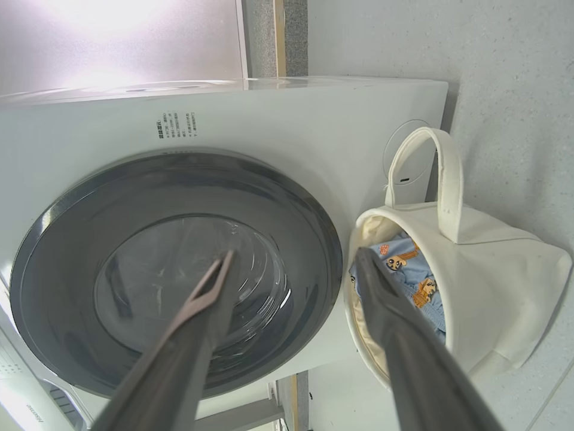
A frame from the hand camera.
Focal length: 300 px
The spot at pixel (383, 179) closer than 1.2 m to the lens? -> Yep
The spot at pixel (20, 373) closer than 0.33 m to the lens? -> Nope
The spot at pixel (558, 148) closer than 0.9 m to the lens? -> Yep
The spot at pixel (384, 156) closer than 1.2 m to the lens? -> Yep
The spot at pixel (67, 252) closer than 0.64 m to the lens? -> Yep
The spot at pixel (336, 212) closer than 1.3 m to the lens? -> Yep
